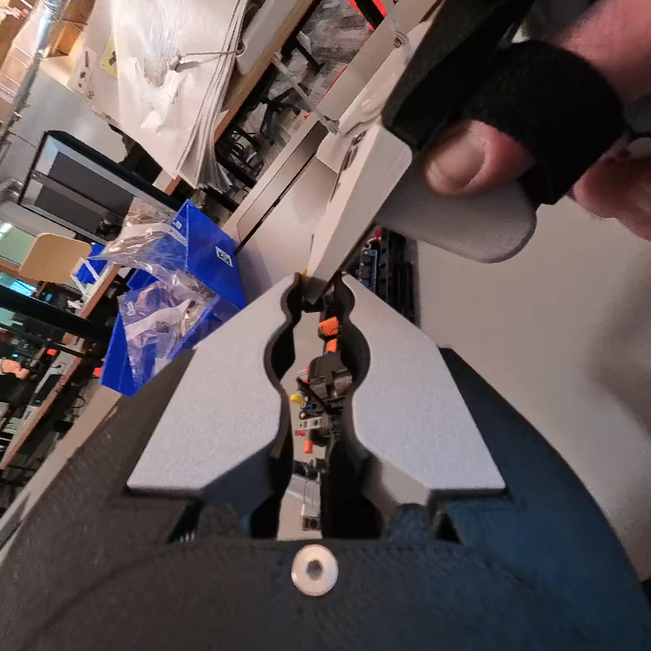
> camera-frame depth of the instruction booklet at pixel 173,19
38 cm
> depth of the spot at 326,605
5 cm
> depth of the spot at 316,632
4 cm
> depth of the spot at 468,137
10 cm
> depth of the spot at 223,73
38 cm
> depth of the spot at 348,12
374 cm
